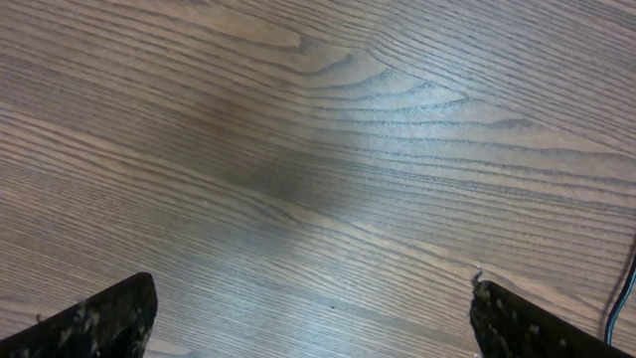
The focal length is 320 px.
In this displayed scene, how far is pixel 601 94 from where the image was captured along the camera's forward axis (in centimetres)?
24.2

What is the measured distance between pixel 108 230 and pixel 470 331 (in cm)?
32.5

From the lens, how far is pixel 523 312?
74 mm

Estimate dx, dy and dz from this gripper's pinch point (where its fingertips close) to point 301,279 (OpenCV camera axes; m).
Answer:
(-0.014, 0.052, 0.181)

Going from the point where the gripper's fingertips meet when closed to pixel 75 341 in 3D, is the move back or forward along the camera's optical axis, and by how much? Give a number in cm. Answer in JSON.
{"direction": "back", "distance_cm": 3.1}

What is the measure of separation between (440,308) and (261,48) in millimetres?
260

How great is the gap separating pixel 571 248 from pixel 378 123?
196 mm

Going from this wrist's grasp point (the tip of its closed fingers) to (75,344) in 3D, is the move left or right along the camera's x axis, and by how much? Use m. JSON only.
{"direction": "left", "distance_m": 0.048}

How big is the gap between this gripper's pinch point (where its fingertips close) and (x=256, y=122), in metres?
0.18

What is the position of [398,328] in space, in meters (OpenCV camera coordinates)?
(0.071, 0.132, 0.285)

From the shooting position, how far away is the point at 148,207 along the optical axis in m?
0.26

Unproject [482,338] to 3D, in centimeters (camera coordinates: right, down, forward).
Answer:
(4.6, 4.4, 9.0)

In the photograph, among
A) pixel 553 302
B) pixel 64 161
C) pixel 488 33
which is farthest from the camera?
pixel 553 302

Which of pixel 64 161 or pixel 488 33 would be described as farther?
pixel 64 161

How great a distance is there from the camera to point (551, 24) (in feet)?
0.76

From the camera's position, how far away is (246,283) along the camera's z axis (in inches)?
10.91

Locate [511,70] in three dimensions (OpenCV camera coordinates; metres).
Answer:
(0.144, -0.082, 0.239)

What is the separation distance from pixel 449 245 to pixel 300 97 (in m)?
0.17

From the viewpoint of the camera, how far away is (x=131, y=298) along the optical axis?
3.27 inches

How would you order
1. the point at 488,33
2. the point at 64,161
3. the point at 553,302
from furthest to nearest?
the point at 553,302 > the point at 64,161 > the point at 488,33

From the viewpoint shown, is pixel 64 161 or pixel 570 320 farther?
pixel 570 320

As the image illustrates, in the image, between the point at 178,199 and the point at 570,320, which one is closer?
the point at 178,199

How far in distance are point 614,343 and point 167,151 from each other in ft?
1.38

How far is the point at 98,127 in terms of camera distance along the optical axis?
25.0cm

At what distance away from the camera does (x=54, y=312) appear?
0.934ft

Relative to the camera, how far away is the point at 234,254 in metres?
0.27

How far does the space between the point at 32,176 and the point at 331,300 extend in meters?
0.27
